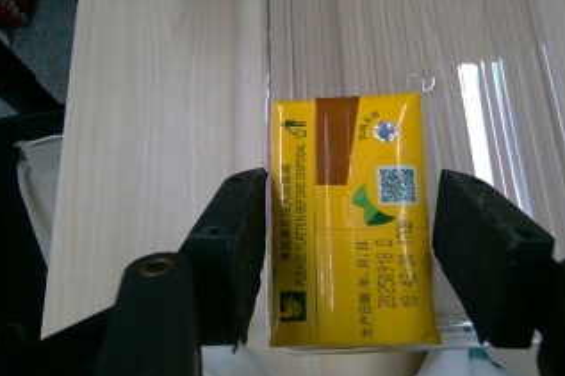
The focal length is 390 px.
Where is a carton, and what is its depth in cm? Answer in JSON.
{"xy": [346, 223], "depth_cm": 8.2}
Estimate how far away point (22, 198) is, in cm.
31.6
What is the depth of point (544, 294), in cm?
6.7
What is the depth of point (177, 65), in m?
0.241
